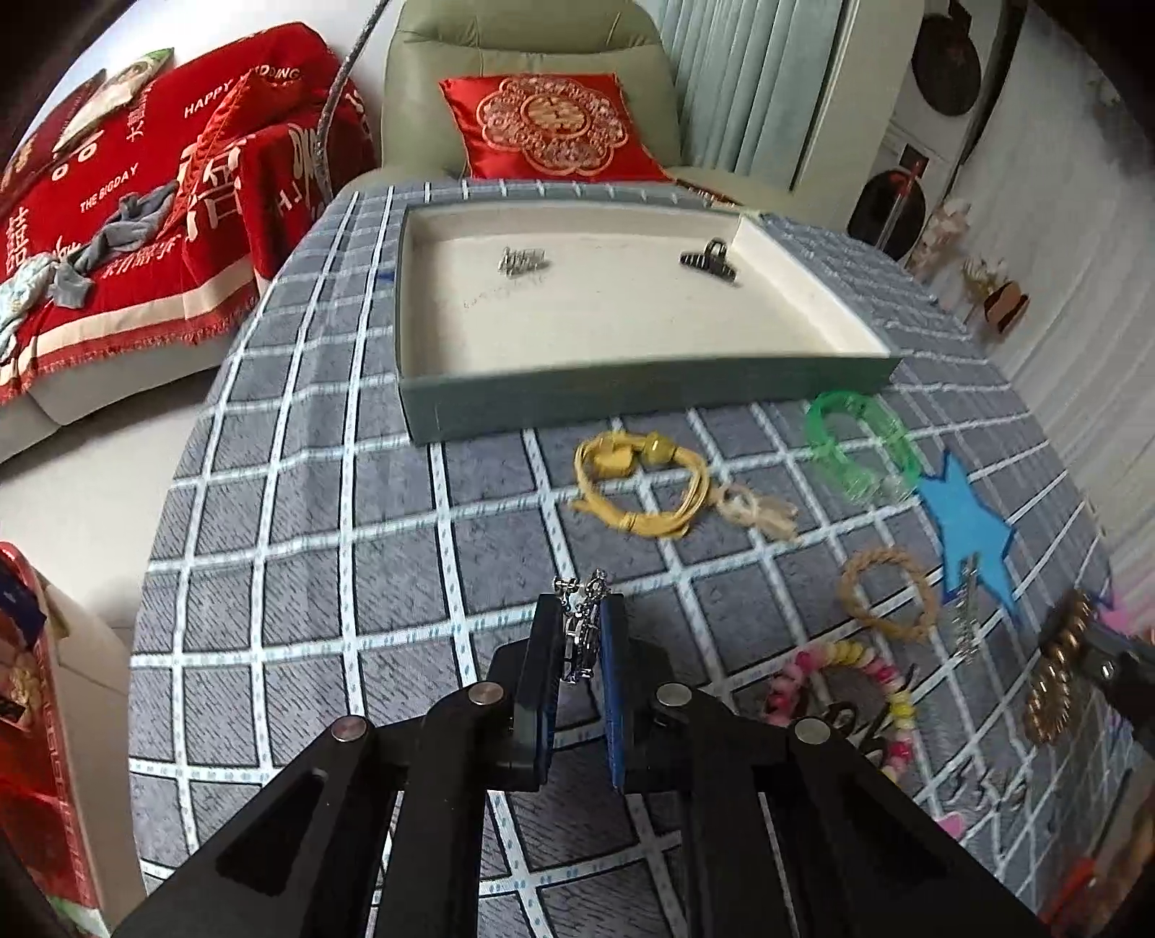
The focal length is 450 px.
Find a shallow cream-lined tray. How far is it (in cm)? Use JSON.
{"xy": [611, 330], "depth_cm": 23.2}
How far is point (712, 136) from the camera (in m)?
0.92
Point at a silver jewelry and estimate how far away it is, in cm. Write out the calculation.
Position in the image: (579, 597)
Opposite edges: (580, 580), (589, 677)
Apparent size = sqrt((589 - 580)**2 + (677 - 580)**2) = 97 px
Real size ~ 3.0 cm
Distance from the camera = focal length * real size / apparent size = 450 * 3.0 / 97 = 13.9 cm
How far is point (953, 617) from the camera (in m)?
0.16
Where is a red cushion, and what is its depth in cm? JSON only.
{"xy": [523, 125], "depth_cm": 63.8}
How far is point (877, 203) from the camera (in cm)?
109.3
